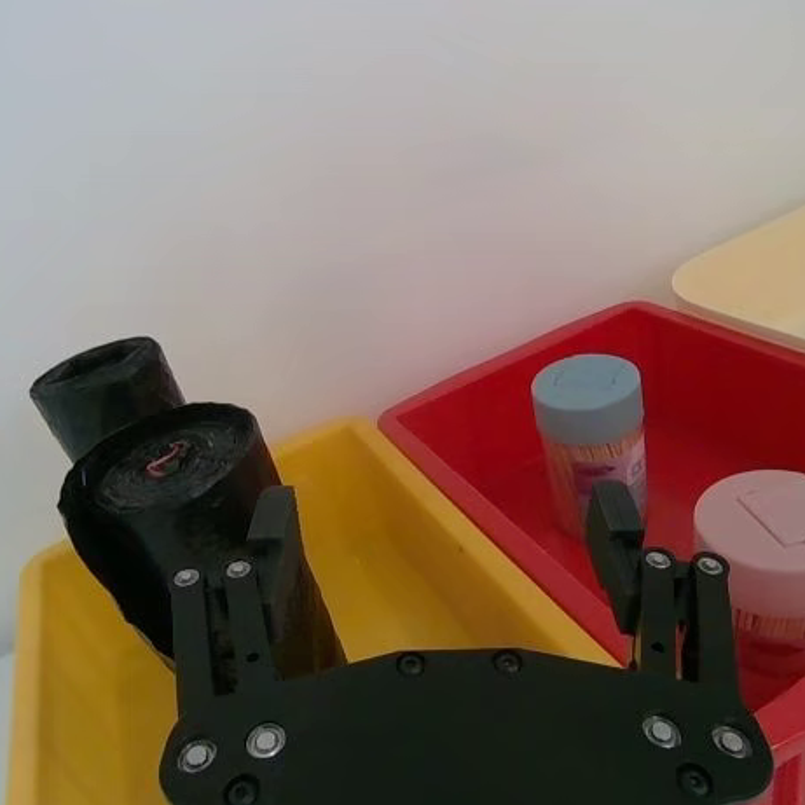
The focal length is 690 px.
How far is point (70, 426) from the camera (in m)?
0.244
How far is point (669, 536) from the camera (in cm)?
33.8
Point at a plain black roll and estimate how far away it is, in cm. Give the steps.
Position in the image: (119, 381)
Opposite edges: (47, 422), (165, 359)
Size in pixels = sqrt((165 - 47)**2 + (422 - 359)**2) = 134 px
Real size ~ 4.6 cm
Depth = focal length * real size / size in pixels = 690 * 4.6 / 134 = 23.7 cm
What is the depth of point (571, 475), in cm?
32.8
